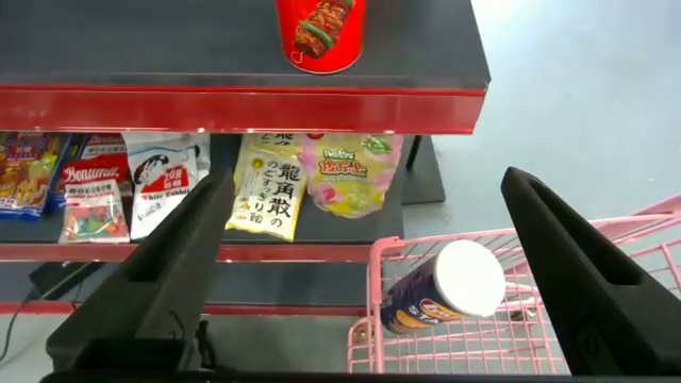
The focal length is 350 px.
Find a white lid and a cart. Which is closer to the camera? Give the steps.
White lid: at (469, 271), depth ~ 31.7 cm
Cart: at (504, 344), depth ~ 101.5 cm
Compare the depths: 31.7 < 101.5
Closer to the camera: white lid
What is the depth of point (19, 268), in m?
1.026
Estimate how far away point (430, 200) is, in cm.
122.0
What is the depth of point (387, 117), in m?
0.282
